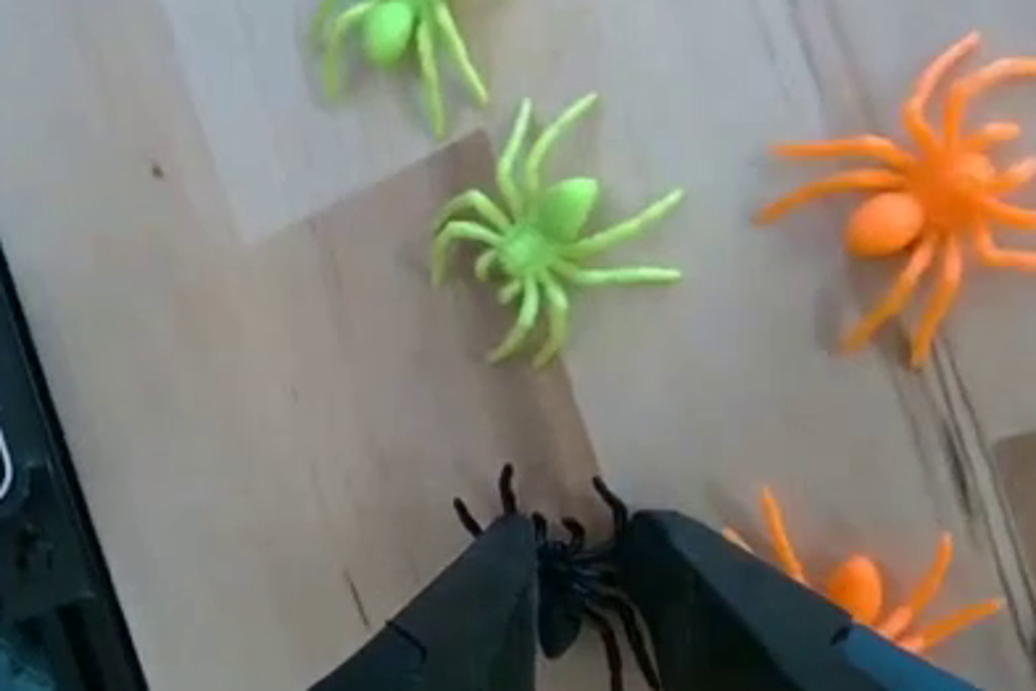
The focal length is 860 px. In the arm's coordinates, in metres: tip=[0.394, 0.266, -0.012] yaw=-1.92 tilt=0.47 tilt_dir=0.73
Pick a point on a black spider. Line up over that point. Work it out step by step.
Black spider: at (573, 592)
Going straight down, the gripper lands at: (607, 548)
Error right in the image ≈ -0.004 m
Error up in the image ≈ -0.006 m
Image right, in the arm's axes = (cos(yaw), sin(yaw)) = (cos(-1.92), sin(-1.92)) = (-0.342, -0.940)
Image up, in the arm's axes = (-sin(yaw), cos(yaw)) = (0.940, -0.342)
Move = error right · image right + error up · image up = -0.004 · (-0.342, -0.940) + (-0.006) · (0.940, -0.342) = (-0.004, 0.006) m
Target = tip + move = (0.394, 0.266) + (-0.004, 0.006) = (0.390, 0.272) m
Distance to move = √((-0.004)² + 0.006²) = 0.007 m
Lined up already (within 0.02 m)? 0.007 < 0.02, so yes
